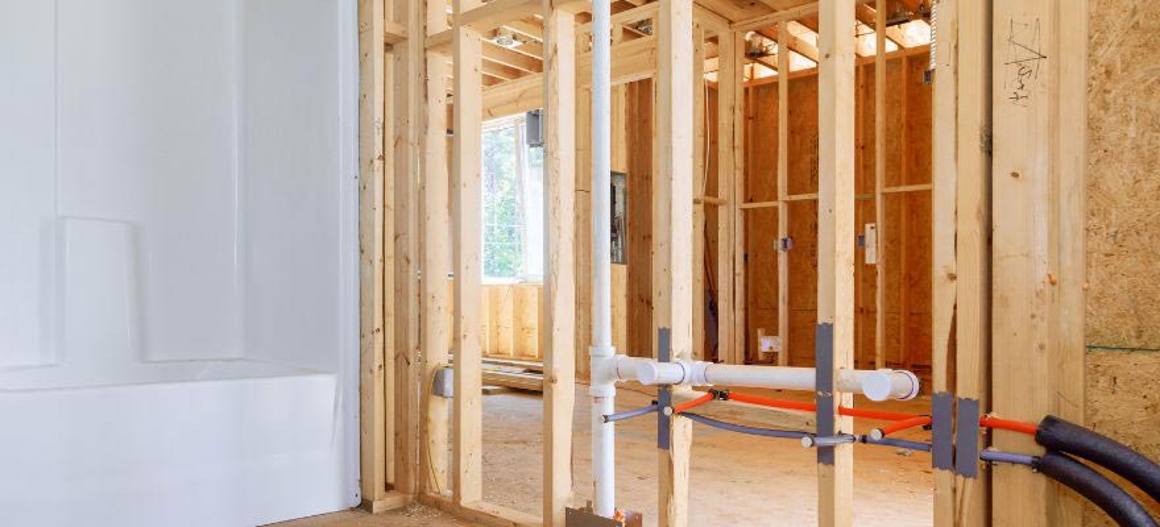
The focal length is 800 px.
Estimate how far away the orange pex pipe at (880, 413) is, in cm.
173.3
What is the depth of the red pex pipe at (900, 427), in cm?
167.3
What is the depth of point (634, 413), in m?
2.232
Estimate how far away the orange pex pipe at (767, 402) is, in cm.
192.9
